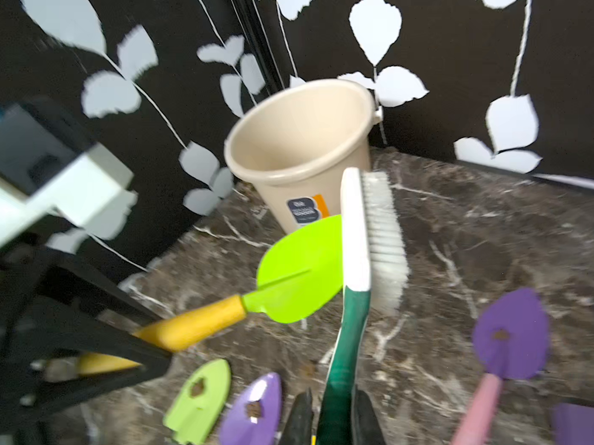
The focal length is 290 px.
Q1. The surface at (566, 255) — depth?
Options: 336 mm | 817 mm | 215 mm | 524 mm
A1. 336 mm

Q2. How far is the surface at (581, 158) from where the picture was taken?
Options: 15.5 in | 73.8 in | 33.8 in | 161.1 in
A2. 15.5 in

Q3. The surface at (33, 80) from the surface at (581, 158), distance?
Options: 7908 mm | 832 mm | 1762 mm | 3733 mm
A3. 832 mm

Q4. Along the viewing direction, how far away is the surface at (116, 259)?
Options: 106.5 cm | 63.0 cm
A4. 63.0 cm

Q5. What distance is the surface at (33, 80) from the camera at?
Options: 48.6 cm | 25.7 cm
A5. 48.6 cm

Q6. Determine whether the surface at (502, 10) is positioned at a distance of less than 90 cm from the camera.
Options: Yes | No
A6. Yes

